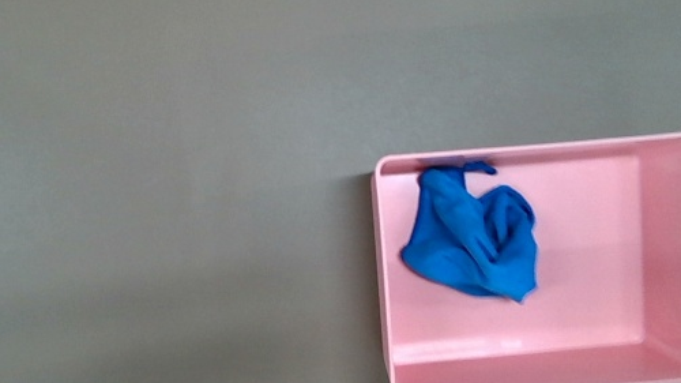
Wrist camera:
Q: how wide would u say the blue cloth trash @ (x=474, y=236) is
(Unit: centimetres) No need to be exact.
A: about 13 centimetres
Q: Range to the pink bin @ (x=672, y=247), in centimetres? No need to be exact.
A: about 55 centimetres
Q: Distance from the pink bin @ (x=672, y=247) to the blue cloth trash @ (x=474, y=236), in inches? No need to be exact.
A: about 9 inches
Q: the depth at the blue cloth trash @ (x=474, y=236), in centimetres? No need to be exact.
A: about 52 centimetres
